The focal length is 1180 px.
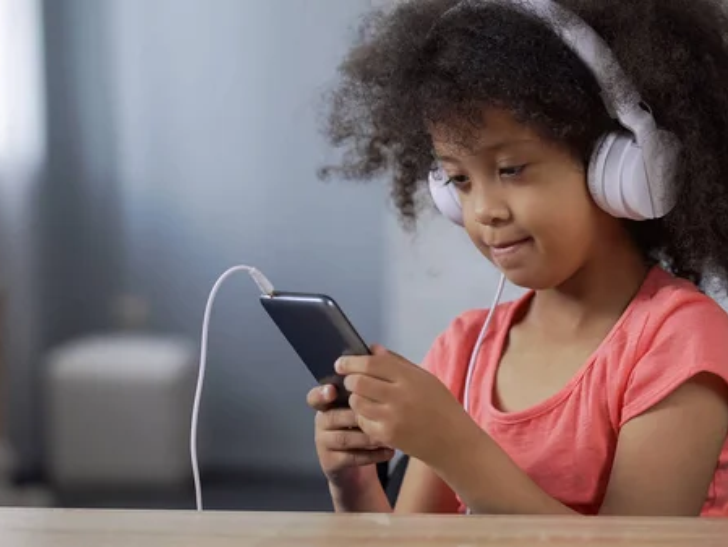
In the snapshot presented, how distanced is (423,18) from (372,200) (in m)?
1.27

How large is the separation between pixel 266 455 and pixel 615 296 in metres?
1.53

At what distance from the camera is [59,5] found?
2498 mm

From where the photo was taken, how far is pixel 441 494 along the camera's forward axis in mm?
1081

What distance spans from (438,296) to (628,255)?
997 millimetres

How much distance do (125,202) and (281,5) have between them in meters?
0.53

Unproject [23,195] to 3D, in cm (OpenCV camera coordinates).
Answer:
(-74, -17, 253)

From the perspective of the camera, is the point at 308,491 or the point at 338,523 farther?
the point at 308,491

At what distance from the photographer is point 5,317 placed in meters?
2.56

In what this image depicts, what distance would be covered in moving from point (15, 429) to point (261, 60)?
97 centimetres

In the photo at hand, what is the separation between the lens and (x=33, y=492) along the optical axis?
2516 mm

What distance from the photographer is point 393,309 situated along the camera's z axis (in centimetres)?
216

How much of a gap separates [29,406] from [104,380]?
194mm

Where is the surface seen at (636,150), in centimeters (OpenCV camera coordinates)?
(21, -9, 91)

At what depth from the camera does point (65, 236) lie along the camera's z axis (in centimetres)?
254

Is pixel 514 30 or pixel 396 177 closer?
pixel 514 30

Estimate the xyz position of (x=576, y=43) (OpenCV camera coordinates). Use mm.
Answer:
(166, -180, 924)

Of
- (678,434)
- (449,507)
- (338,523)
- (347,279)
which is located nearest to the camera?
(338,523)

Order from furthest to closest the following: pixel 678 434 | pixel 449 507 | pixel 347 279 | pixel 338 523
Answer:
1. pixel 347 279
2. pixel 449 507
3. pixel 678 434
4. pixel 338 523

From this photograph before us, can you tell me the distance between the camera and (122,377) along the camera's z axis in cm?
250

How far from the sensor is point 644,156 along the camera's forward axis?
91 cm

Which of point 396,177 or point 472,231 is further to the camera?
point 396,177

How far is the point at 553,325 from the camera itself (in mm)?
1058
